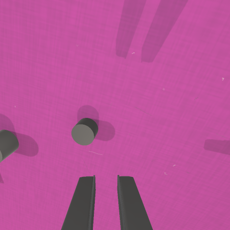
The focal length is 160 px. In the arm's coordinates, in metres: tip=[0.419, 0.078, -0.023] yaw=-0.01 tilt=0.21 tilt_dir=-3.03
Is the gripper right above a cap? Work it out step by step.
Cap: at (85, 131)
Going straight down, the gripper lands at: (121, 126)
Offset right in the picture ≈ -0.030 m
Offset up in the picture ≈ 0.000 m
Picture right, in the arm's axes = (cos(yaw), sin(yaw)) = (cos(-0.01), sin(-0.01)) = (1.000, -0.010)
Picture up, in the arm's axes = (-sin(yaw), cos(yaw)) = (0.010, 1.000)
Move = offset right × picture right + offset up × picture up = -0.030 × (1.000, -0.010) + 0.000 × (0.010, 1.000) = (-0.030, 0.000) m
Target = tip + move = (0.419, 0.078) + (-0.030, 0.000) = (0.389, 0.078) m
Length of the move = √((-0.030)² + 0.000²) = 0.030 m
Lined up (within 0.02 m)? 0.030 ≥ 0.02, so no
